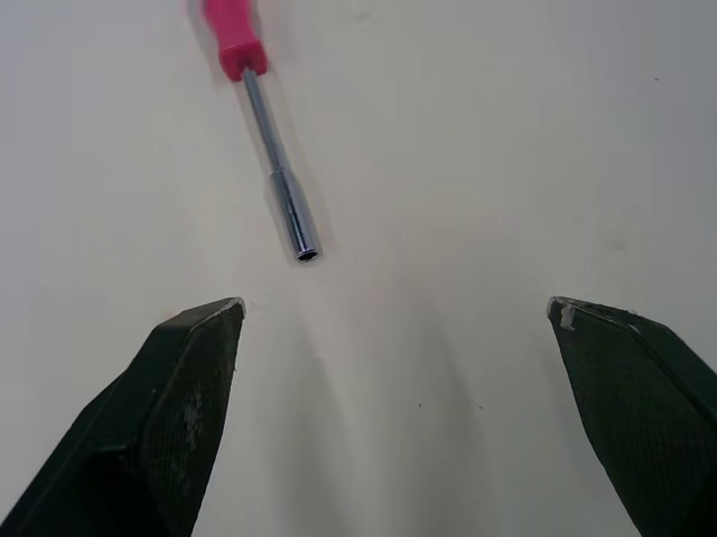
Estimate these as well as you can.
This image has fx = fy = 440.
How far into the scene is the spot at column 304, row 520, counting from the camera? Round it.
From the lens, the spot at column 304, row 520 is about 0.13m away.

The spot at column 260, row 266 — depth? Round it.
In this image, the depth of the spot at column 260, row 266 is roughly 0.16m.

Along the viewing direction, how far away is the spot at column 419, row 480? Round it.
The estimated depth of the spot at column 419, row 480 from the camera is 0.13m.

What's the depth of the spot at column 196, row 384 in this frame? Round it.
Relative to the camera, the spot at column 196, row 384 sits at a depth of 0.07m.

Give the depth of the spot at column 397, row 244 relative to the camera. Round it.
Measured from the camera, the spot at column 397, row 244 is 0.16m away.

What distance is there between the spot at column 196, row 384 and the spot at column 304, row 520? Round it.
The spot at column 196, row 384 and the spot at column 304, row 520 sit about 0.08m from each other.

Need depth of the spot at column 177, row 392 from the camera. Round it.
The spot at column 177, row 392 lies at roughly 0.06m from the camera.

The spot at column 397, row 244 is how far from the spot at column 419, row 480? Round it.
From the spot at column 419, row 480 to the spot at column 397, row 244 it is 0.08m.

